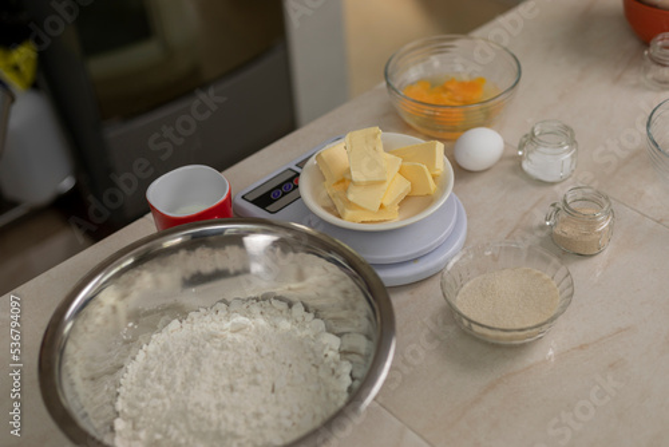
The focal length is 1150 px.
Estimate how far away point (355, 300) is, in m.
0.91
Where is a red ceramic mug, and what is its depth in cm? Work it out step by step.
Location: (189, 196)
Edge pixels: (149, 202), (229, 189)
Size in pixels = √((229 − 149)² + (202 − 189)²) = 81 px
Real size ≈ 7.1 cm
Distance = focal length × real size ÷ size in pixels = 1150 × 7.1 ÷ 81 = 100.8 cm
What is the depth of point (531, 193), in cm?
106.3
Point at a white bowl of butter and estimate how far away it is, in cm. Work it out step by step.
Location: (379, 221)
Edge pixels: (301, 196), (451, 190)
Size in pixels = √((451 − 301)² + (196 − 190)²) = 150 px
Real size ≈ 12.8 cm
Distance = focal length × real size ÷ size in pixels = 1150 × 12.8 ÷ 150 = 98.1 cm
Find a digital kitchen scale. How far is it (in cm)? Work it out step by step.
Location: (372, 246)
Edge pixels: (238, 193), (458, 252)
Size in pixels = √((458 − 238)² + (252 − 193)²) = 228 px
Real size ≈ 19.5 cm
Distance = focal length × real size ÷ size in pixels = 1150 × 19.5 ÷ 228 = 98.4 cm
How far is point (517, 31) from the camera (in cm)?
127.1
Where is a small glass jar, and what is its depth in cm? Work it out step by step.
Location: (582, 221)
Edge pixels: (576, 253), (589, 186)
Size in pixels = √((589 − 576)² + (253 − 186)²) = 68 px
Real size ≈ 5.9 cm
Distance = focal length × real size ÷ size in pixels = 1150 × 5.9 ÷ 68 = 99.8 cm
